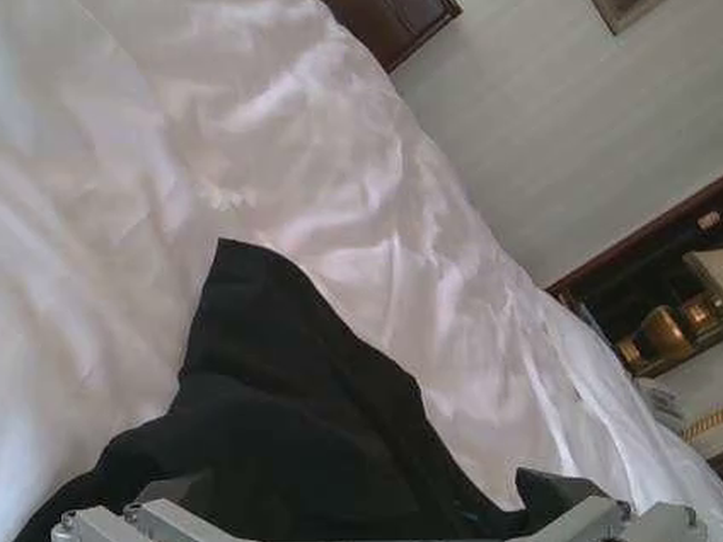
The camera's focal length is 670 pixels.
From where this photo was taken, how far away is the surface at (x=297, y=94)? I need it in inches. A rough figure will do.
31 inches

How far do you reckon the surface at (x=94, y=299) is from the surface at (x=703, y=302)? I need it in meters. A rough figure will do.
2.70 meters

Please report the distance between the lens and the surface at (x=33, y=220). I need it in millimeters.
285 millimeters

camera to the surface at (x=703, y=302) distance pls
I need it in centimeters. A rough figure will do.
259 centimeters

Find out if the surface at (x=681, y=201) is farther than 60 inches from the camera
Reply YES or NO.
YES

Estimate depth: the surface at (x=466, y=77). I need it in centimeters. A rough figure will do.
347 centimeters

